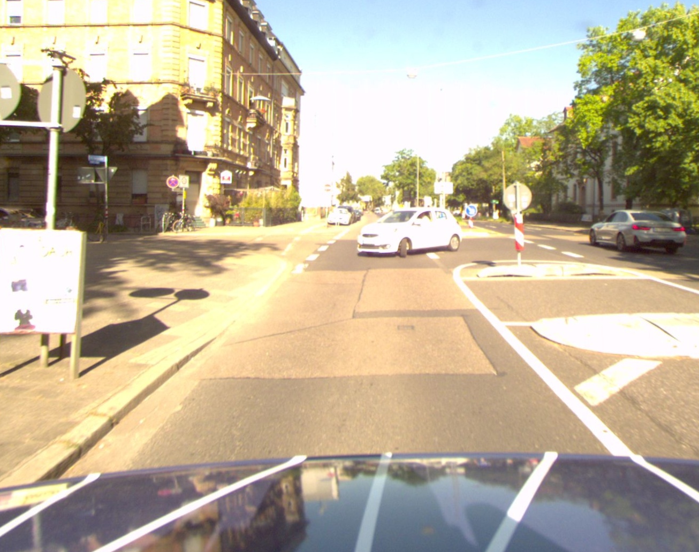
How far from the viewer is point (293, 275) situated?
12366 mm

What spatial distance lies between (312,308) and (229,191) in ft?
92.0

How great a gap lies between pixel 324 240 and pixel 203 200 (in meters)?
13.3

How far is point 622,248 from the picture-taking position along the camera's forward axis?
51.8 ft

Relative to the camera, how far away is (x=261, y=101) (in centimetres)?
4154

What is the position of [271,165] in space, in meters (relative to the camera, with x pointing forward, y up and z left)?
(45.08, 10.38, 7.19)

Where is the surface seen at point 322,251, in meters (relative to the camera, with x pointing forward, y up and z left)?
(17.64, 0.94, 0.92)

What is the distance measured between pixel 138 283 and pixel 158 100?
23.9 meters

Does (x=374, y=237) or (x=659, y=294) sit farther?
(x=374, y=237)

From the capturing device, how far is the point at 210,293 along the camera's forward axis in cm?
946

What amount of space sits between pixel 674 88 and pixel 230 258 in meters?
32.1

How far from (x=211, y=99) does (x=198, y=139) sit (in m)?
2.71

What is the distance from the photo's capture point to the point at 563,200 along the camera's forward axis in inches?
2234

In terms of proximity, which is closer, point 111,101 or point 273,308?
point 273,308

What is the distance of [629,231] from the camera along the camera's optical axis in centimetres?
1501

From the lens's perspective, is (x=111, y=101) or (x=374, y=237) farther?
(x=111, y=101)

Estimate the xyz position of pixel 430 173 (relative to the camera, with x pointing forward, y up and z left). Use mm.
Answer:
(77309, 16926, -13295)

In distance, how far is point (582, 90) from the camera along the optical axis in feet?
141

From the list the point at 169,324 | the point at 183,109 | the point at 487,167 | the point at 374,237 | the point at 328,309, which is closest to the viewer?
the point at 169,324

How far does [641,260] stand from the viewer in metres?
14.3

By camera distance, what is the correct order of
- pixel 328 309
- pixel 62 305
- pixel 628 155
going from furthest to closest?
pixel 628 155, pixel 328 309, pixel 62 305

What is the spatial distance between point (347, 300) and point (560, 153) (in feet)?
131

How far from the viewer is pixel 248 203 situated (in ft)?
107
